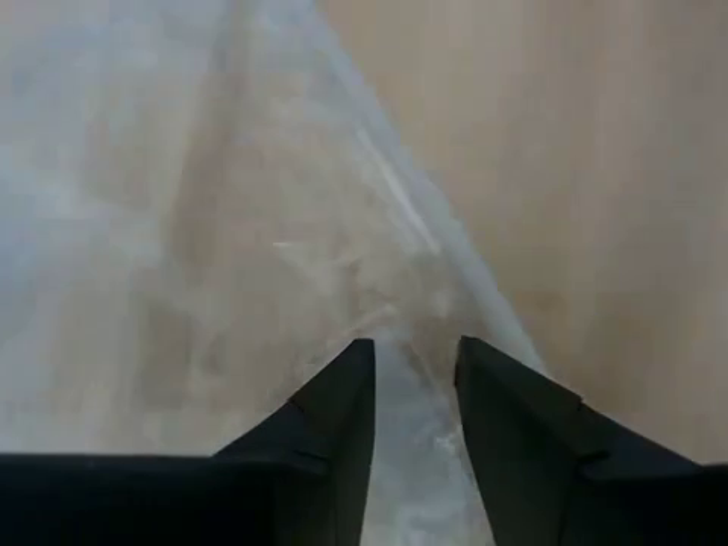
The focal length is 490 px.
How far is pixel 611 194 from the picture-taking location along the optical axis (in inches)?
4.84

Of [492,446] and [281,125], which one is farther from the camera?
[281,125]

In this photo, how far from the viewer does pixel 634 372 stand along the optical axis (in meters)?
0.118

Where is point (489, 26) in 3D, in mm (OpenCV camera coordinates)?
(33, -66, 132)

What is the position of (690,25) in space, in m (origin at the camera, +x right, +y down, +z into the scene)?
(0.082, -0.062, 0.124)

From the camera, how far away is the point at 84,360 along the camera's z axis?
0.463 ft

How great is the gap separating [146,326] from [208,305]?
0.066 feet

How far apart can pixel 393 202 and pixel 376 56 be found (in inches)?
1.63

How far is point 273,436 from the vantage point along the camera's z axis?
0.063 m

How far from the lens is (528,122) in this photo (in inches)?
5.03

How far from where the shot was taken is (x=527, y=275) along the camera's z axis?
0.408 feet

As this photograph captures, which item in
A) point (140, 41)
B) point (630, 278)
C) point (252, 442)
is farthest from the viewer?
point (140, 41)

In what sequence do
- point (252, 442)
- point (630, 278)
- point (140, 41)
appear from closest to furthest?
point (252, 442), point (630, 278), point (140, 41)

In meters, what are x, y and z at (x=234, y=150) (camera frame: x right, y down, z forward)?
(-0.037, -0.035, 0.140)

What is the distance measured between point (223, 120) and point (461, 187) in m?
0.071

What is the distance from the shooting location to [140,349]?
0.139 meters

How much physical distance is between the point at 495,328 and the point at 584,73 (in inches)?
2.73

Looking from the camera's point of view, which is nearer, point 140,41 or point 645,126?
point 645,126

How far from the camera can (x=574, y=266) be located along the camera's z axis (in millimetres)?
123

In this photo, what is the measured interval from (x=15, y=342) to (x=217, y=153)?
0.084m

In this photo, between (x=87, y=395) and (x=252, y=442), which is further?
(x=87, y=395)

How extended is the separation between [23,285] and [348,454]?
12.9 centimetres

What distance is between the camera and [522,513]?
0.229ft
